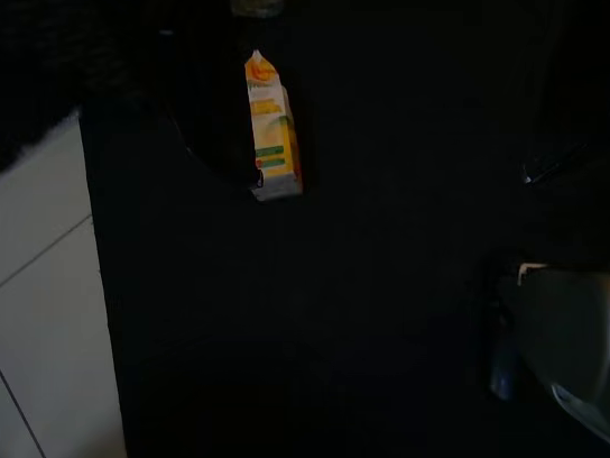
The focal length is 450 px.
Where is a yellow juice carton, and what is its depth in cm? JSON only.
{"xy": [271, 121], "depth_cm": 61.8}
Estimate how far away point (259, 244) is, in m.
0.65
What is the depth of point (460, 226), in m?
0.63
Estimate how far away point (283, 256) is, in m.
0.64
